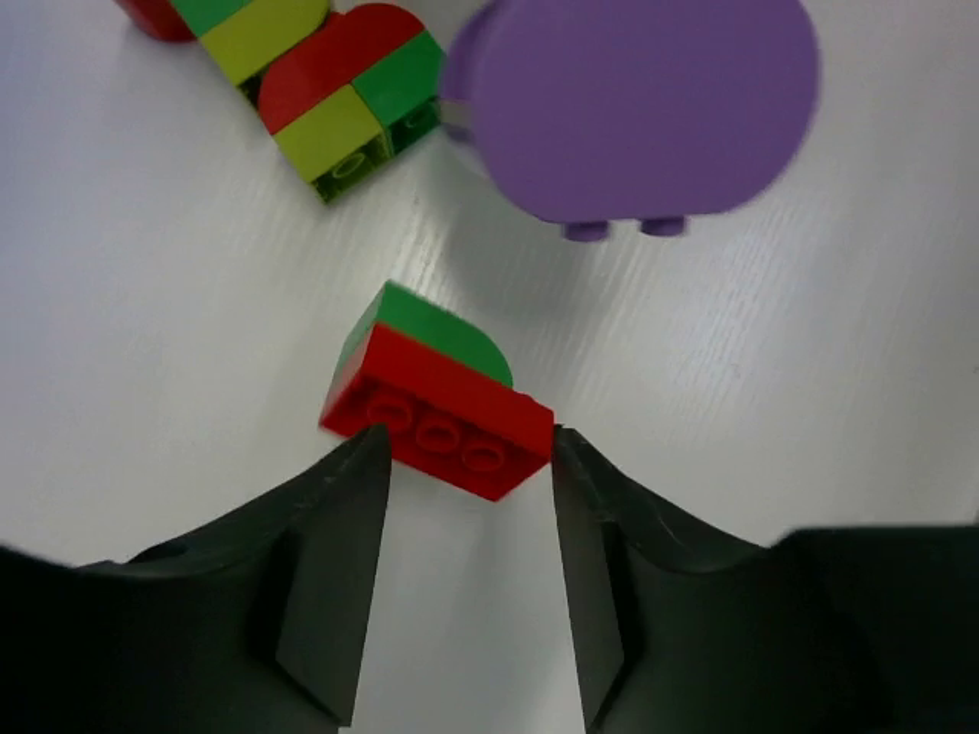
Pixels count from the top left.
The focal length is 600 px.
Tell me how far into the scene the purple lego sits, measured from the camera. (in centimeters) 9.9 cm
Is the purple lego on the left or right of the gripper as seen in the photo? right
